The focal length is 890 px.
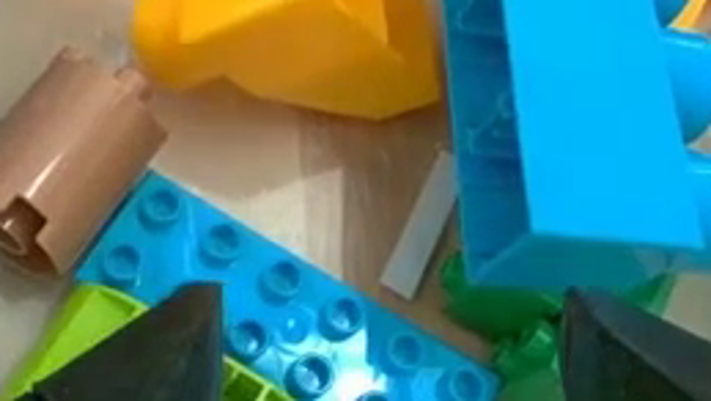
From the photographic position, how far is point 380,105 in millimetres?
236

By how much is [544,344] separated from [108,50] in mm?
133

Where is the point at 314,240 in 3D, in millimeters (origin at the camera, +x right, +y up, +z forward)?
(-11, -10, 228)

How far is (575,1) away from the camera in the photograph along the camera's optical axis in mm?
196

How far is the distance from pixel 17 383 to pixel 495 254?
10.0 cm

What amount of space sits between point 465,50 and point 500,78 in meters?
0.011

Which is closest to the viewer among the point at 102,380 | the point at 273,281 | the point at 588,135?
the point at 102,380

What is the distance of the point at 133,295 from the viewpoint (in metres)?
0.194

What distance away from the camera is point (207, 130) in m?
0.232

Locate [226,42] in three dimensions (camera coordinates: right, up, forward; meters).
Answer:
(-0.030, 0.037, 0.206)

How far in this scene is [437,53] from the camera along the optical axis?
0.775ft

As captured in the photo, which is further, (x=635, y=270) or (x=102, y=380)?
(x=635, y=270)

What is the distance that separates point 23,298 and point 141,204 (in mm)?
35

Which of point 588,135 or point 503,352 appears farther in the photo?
point 503,352

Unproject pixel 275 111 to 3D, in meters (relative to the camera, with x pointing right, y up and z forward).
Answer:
(-0.022, 0.024, 0.240)

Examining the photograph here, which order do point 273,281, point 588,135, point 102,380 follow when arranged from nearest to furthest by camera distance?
point 102,380
point 588,135
point 273,281

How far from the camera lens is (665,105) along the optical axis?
0.190 metres

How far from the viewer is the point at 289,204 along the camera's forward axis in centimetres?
23.1

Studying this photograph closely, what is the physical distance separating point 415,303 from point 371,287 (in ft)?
0.039

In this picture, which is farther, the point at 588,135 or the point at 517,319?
the point at 517,319

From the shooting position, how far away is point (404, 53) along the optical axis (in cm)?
22.2

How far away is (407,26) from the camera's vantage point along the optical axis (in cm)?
22.6

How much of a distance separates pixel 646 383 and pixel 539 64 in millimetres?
110
